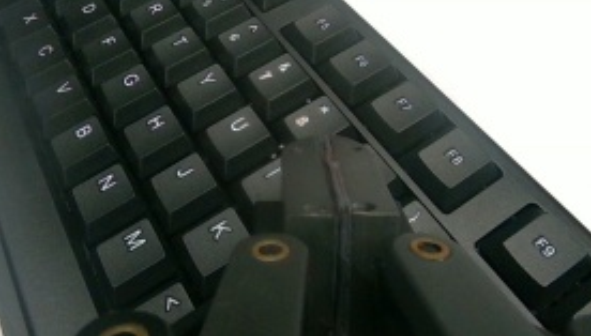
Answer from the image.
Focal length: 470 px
Which is closer to where the photo was taken from, the point at (553, 7) or the point at (33, 108)?
Answer: Looking at the point at (553, 7) and the point at (33, 108), the camera sits closer to the point at (33, 108).
Is it the point at (243, 195) or the point at (390, 1) that's closer to the camera?
Answer: Of the point at (243, 195) and the point at (390, 1), the camera is closer to the point at (243, 195).
How far away from the viewer does the point at (358, 153) sit, in m?
Answer: The distance from the camera to the point at (358, 153) is 0.091m.
Which is closer to the camera if you compare the point at (163, 105) and the point at (330, 232)?
Answer: Measured from the camera, the closer of the point at (163, 105) and the point at (330, 232) is the point at (330, 232).
